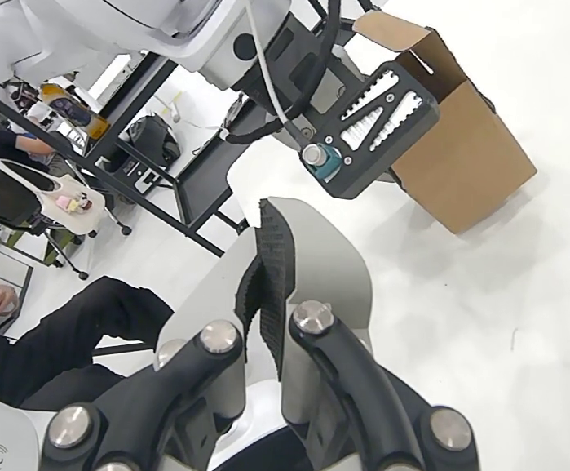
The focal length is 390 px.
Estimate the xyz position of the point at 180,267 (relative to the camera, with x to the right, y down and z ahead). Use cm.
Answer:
(-45.8, 15.5, 175.5)

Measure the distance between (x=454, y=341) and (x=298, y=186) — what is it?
11.59 inches

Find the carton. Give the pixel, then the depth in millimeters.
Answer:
(466, 144), 279 millimeters

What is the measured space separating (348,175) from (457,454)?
0.144 metres

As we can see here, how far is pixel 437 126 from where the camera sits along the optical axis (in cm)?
26.8

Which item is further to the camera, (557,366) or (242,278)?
(557,366)

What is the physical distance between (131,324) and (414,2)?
102.9 centimetres

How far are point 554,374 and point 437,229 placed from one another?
147 millimetres

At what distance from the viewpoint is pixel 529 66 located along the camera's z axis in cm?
38.1

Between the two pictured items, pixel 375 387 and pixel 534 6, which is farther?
pixel 534 6

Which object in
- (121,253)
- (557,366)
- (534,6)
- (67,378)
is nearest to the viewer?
(557,366)

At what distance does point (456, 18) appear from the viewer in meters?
0.485

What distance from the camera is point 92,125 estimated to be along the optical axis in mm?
1004

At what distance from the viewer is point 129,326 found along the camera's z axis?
1.123m

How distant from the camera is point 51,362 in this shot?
3.184 ft

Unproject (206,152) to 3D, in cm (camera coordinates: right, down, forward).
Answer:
(-24.9, -25.1, 124.4)

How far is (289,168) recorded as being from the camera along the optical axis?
57.5 centimetres

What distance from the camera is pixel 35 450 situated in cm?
34.9
